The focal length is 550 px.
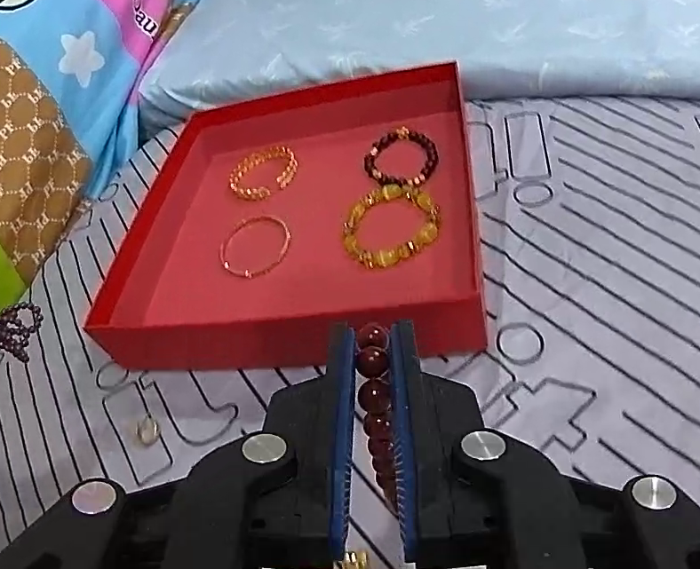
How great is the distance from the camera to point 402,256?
34.6cm

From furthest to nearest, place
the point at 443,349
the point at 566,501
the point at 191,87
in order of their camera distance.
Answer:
1. the point at 191,87
2. the point at 443,349
3. the point at 566,501

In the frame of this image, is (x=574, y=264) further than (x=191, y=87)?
No

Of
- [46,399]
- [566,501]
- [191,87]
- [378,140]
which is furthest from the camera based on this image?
[191,87]

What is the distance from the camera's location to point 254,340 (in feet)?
0.97

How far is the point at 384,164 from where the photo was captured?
1.361 ft

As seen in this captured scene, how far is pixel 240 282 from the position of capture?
376 millimetres

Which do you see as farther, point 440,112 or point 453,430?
point 440,112

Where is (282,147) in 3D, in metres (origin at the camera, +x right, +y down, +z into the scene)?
(-0.057, -0.115, 0.454)

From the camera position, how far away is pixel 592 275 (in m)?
0.30

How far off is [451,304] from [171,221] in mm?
259

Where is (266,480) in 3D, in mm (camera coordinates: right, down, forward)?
(-12, 28, 75)

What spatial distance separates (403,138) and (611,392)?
0.26 m

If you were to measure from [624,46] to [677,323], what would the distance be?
256 mm

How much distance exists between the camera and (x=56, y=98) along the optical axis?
472 mm

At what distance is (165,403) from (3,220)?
0.26 m

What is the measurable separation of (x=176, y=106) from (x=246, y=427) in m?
0.40

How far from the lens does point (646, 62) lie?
14.47 inches

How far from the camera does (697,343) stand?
247 millimetres

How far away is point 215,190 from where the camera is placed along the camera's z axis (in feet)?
1.49

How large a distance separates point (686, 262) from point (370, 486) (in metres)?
0.22

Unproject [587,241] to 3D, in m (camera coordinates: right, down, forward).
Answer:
(0.144, -0.023, 0.312)
